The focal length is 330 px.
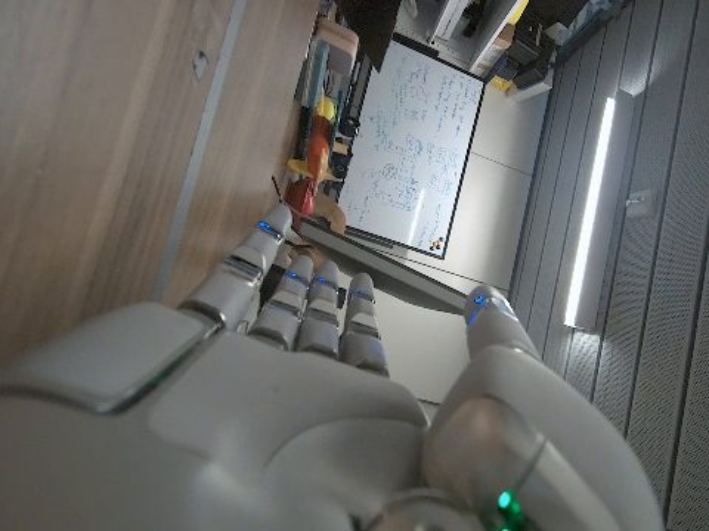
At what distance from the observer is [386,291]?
23.11 inches

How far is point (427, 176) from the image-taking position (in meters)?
2.090

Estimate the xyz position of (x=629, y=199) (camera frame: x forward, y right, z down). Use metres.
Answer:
(1.544, 1.399, -0.309)

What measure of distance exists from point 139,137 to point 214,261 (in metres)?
0.181

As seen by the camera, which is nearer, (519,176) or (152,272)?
(152,272)

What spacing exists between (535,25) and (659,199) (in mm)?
1321

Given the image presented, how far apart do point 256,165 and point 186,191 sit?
175 mm

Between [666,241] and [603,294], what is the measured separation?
355mm

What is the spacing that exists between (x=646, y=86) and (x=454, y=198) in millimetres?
1110

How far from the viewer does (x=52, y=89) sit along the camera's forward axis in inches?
5.03

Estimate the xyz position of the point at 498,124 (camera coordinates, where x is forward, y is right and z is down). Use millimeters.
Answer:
(2357, 1075, -965)

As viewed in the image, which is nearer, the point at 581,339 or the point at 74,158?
the point at 74,158

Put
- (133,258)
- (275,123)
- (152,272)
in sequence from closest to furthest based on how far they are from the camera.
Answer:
(133,258) → (152,272) → (275,123)

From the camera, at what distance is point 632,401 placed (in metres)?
1.296

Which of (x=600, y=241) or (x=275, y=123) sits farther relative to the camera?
(x=600, y=241)

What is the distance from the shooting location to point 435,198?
2.094 m

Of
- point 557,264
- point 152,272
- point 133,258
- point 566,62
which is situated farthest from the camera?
point 566,62

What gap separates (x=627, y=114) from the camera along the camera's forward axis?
164.3 centimetres

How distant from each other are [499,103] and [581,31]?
2.072 ft

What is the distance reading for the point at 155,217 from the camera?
0.712 ft

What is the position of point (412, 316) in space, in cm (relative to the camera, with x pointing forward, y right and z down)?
(226.9, 42.0, 33.3)

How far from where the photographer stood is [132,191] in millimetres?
187

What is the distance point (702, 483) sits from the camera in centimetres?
100.0
